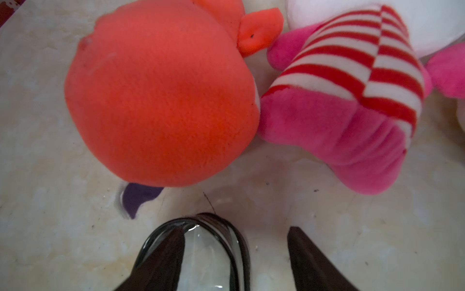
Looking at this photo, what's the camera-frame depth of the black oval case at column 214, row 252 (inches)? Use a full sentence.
The black oval case at column 214, row 252 lies at roughly 5.3 inches from the camera.
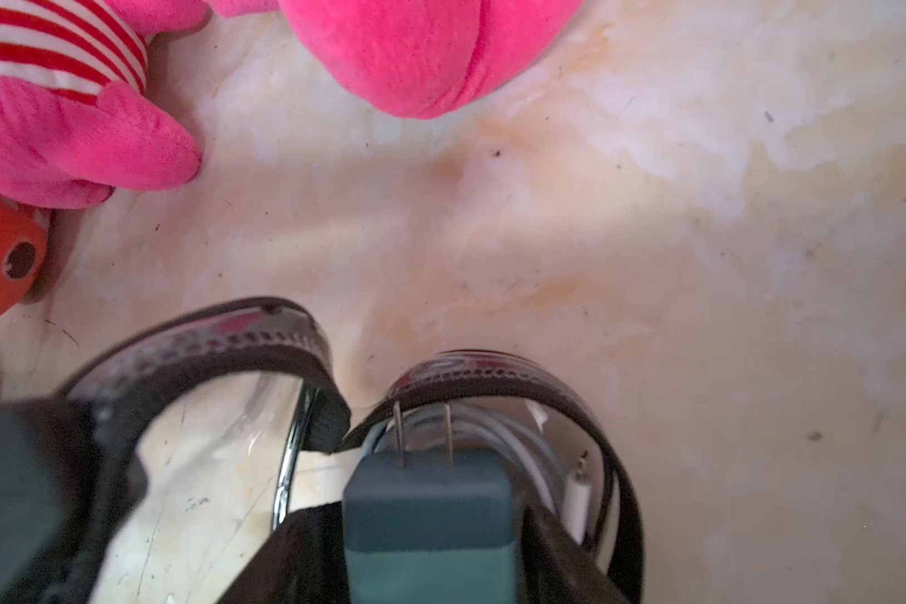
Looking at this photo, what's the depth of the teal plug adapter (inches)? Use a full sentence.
The teal plug adapter lies at roughly 3.1 inches from the camera.
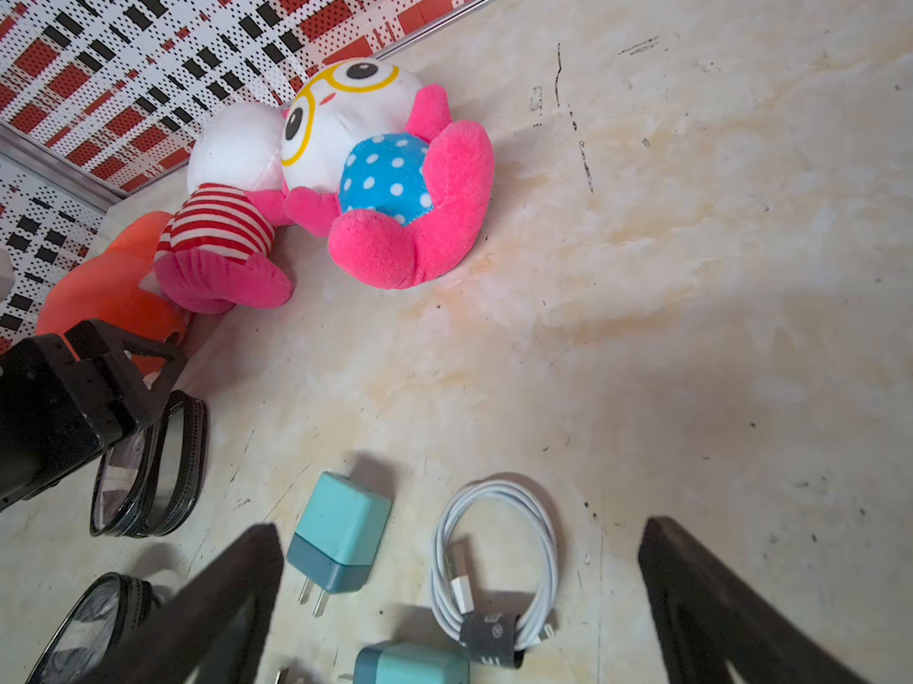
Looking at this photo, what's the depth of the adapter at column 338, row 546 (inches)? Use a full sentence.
The adapter at column 338, row 546 lies at roughly 8.3 inches from the camera.
